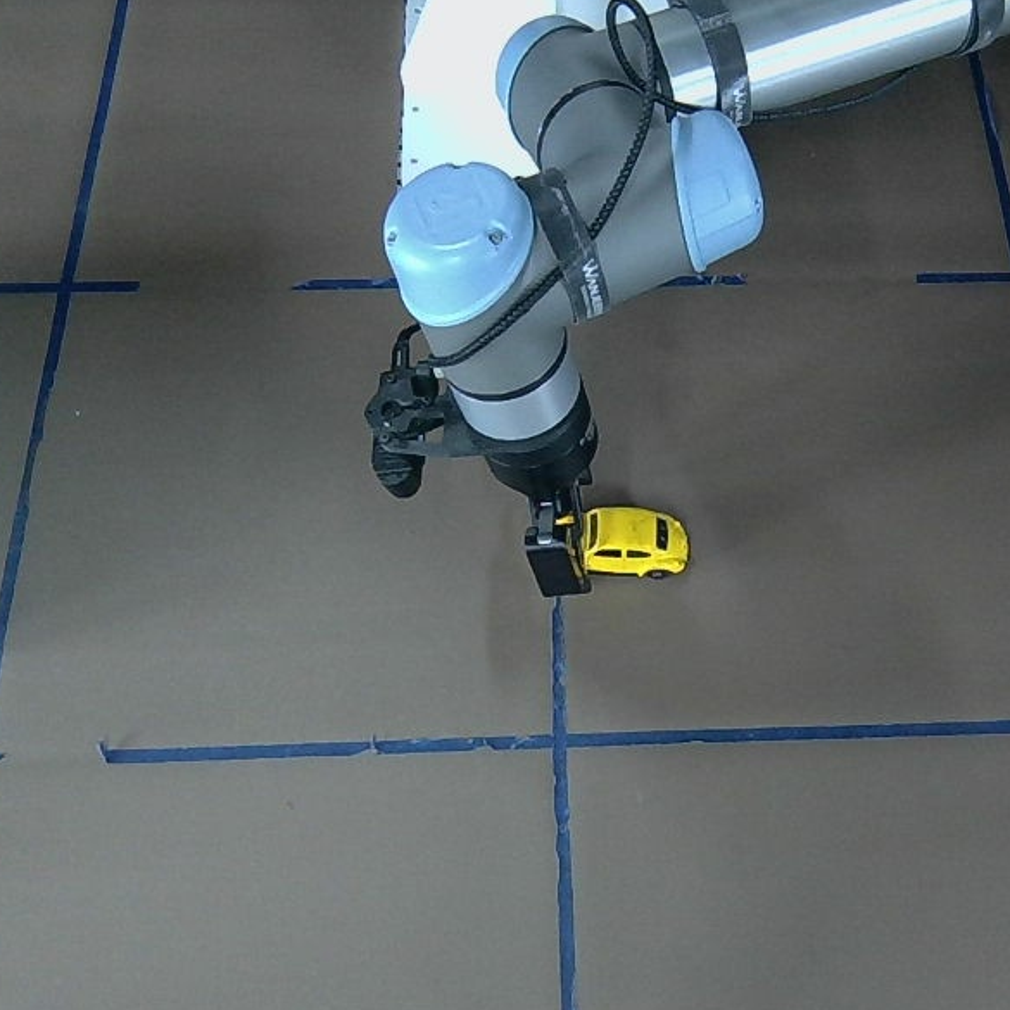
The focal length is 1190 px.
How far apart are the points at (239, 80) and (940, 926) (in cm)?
92.8
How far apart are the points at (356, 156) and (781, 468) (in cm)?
46.8
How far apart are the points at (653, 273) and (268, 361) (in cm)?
44.2
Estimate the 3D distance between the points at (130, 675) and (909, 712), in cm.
55.2
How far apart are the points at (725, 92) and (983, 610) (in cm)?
41.1
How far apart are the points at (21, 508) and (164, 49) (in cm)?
47.0
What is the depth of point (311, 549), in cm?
88.6
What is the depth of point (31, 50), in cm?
107.1
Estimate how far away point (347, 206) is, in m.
1.017
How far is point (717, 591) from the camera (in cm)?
88.3
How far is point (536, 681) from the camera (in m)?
0.851
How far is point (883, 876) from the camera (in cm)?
80.5
